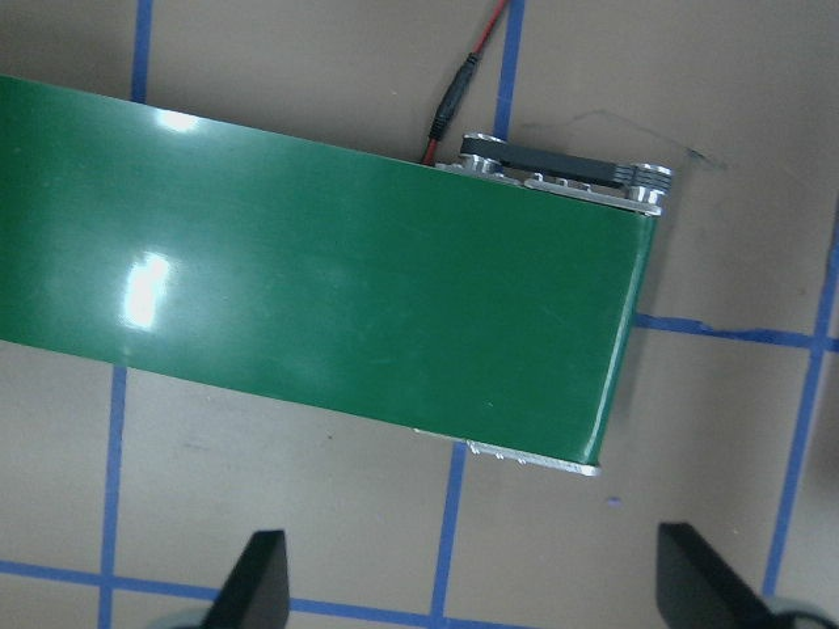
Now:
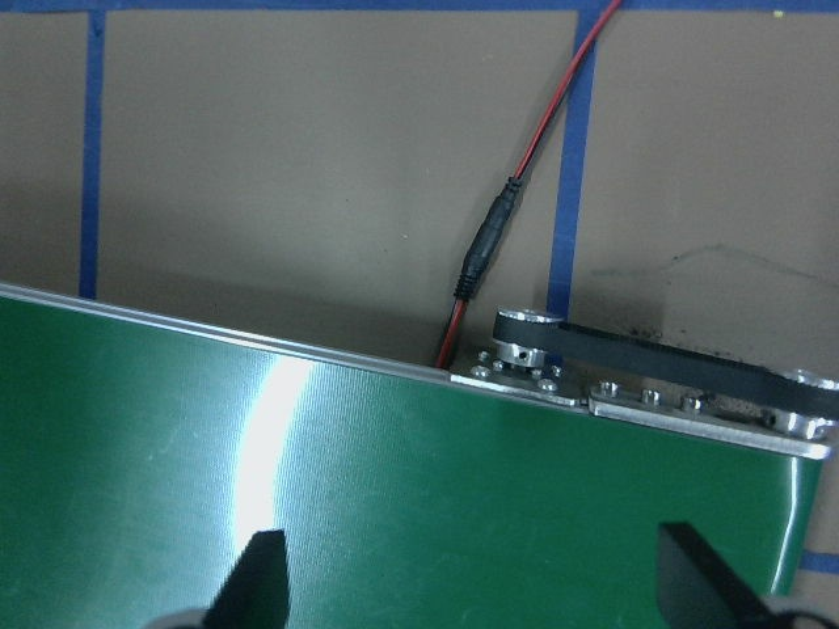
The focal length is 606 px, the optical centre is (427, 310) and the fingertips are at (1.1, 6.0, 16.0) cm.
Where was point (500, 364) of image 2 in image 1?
[466, 167]
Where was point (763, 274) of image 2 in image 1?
[628, 130]
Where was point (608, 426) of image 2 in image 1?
[536, 195]
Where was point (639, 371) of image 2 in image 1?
[554, 167]
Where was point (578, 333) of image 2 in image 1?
[517, 145]
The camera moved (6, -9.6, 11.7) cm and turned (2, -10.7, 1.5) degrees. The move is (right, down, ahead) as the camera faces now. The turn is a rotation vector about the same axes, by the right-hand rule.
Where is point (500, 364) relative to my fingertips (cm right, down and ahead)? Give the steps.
Match in image 1: (466, 167)
Lens distortion: small
Without the rotation = (466, 167) rotated by (-2, 10.7, -1.5) degrees = (578, 183)
Shift in y = 183 - 364 = -181 px
Pixels from centre = 183 - 310 = -127 px
Depth = (focal length · move down - pixels from centre · move ahead) / shift = (606 · (-9.6) - (-127) · 11.7) / (-181) = (-5817.6 - (-1485.9)) / (-181) = -4331.7 / (-181) = 23.9 cm
Right of the camera = (x - centre x) · depth / focal length = (500 - 427) · 23.9 / 606 = 2.9 cm
Down from the camera = (y - centre y) · depth / focal length = (364 - 310) · 23.9 / 606 = 2.1 cm
From the fingertips = (right, down, depth) - fingertips = (2.9, 2.1, 23.9) - (1.1, 6.0, 16.0) = (1.8, -3.9, 7.9) cm
Between the fingers? no
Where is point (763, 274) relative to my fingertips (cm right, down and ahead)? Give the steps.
Match in image 1: (628, 130)
Lens distortion: small
Without the rotation = (628, 130) rotated by (-2, 10.7, -1.5) degrees = (756, 132)
Shift in y = 132 - 274 = -142 px
Pixels from centre = 132 - 310 = -178 px
Depth = (focal length · move down - pixels from centre · move ahead) / shift = (606 · (-9.6) - (-178) · 11.7) / (-142) = (-5817.6 - (-2082.6)) / (-142) = -3735 / (-142) = 26.3 cm
Right of the camera = (x - centre x) · depth / focal length = (763 - 427) · 26.3 / 606 = 14.6 cm
Down from the camera = (y - centre y) · depth / focal length = (274 - 310) · 26.3 / 606 = -1.6 cm
From the fingertips = (right, down, depth) - fingertips = (14.6, -1.6, 26.3) - (1.1, 6.0, 16.0) = (13.5, -7.6, 10.3) cm
Between the fingers? no
